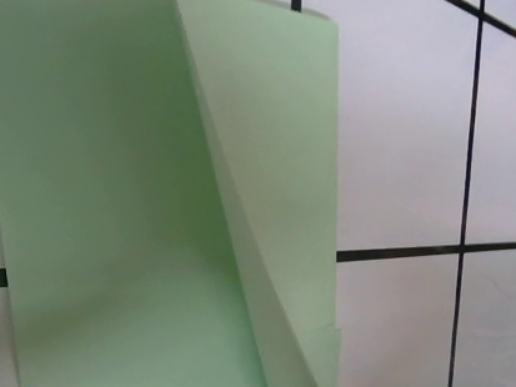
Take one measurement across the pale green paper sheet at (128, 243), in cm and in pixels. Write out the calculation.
True size ~ 9.3 cm
Endpoints: (5, 260), (332, 217)
Apparent size = sqrt((332 - 5)**2 + (260 - 217)**2) = 330 px
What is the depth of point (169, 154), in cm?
12.4
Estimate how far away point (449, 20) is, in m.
0.194
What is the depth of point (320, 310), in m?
0.166
